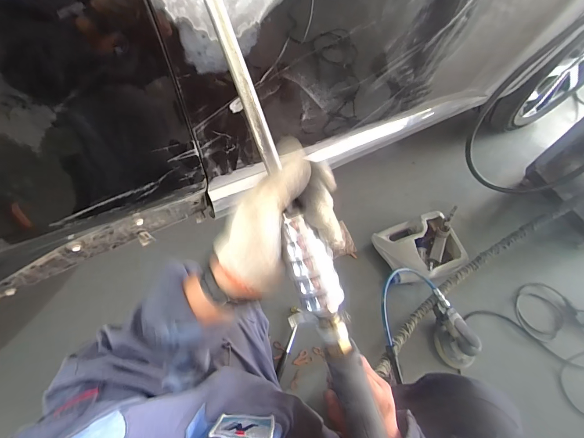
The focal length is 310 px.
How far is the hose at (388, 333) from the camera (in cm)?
94.2
